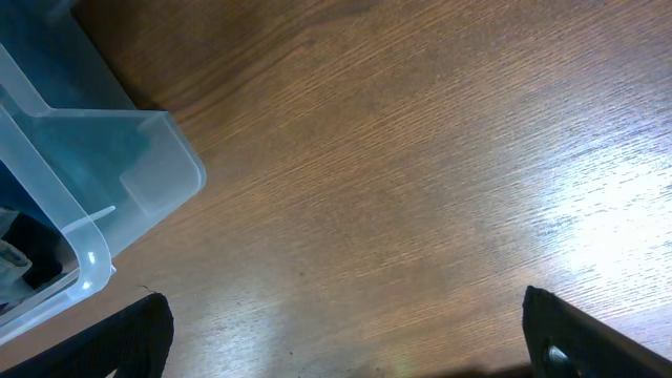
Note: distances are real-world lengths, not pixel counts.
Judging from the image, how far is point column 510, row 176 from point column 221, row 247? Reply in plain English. Point column 510, row 176 and point column 221, row 247 are 24.9 cm apart.
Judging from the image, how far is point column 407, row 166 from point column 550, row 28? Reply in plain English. Point column 407, row 166 and point column 550, row 28 are 12.5 cm apart.
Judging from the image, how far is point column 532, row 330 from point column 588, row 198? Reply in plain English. Point column 532, row 330 and point column 588, row 198 are 20.7 cm apart.
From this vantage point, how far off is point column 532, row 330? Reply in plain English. The range from the camera to point column 532, row 330 is 8.2 cm.
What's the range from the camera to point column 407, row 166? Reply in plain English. Relative to the camera, point column 407, row 166 sits at a depth of 25.7 cm.
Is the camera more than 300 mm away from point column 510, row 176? No.
